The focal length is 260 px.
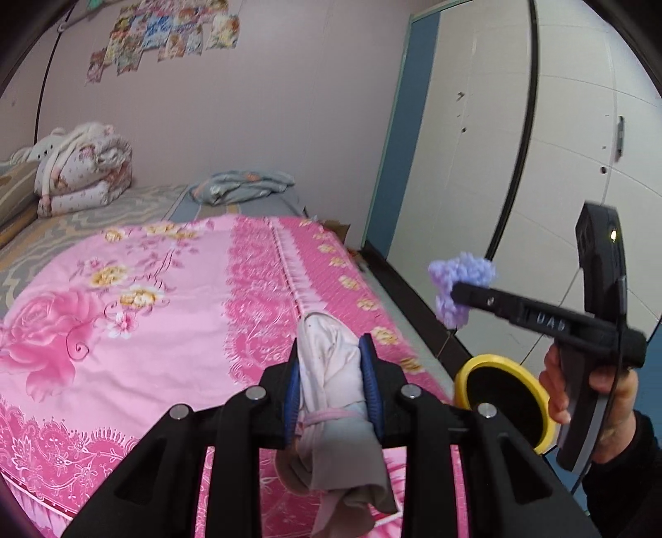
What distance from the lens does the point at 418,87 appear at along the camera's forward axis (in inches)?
47.53

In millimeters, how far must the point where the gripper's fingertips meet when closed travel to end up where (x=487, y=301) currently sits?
125

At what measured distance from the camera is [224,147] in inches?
55.21

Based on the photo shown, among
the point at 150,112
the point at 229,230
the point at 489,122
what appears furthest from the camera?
the point at 150,112

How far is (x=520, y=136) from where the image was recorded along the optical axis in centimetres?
66.5

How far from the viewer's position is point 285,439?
0.064 meters

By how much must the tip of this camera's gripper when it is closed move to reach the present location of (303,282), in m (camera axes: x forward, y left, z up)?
(0.408, 0.058, 0.033)

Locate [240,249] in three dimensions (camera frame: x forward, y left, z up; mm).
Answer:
(614, 231, 81)

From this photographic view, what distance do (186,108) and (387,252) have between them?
1.710 m

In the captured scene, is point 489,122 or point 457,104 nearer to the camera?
point 489,122

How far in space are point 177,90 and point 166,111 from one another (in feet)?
0.545

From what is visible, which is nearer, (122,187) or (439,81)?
(439,81)

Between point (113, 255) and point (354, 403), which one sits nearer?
point (354, 403)

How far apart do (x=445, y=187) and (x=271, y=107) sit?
1186 mm

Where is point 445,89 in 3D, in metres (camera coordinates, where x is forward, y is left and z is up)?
(0.995, -0.629, 1.059)

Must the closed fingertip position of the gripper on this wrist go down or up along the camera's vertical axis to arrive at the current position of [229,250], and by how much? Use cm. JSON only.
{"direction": "up", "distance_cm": 11.3}

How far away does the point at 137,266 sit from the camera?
464 mm

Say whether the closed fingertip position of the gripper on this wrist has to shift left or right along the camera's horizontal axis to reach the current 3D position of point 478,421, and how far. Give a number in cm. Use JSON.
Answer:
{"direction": "right", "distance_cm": 4.5}

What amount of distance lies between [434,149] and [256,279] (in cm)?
121.3

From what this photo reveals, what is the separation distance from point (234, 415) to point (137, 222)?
3.679 feet

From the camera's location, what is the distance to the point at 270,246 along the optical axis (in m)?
0.648

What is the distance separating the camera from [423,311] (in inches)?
52.61

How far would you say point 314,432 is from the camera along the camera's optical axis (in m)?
0.081

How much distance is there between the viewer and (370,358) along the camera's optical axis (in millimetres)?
100

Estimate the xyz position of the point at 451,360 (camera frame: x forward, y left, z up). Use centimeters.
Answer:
(111.6, -59.4, -39.0)

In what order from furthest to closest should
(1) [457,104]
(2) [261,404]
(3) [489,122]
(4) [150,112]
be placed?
(4) [150,112]
(1) [457,104]
(3) [489,122]
(2) [261,404]

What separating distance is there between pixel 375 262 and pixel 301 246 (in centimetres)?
125.0
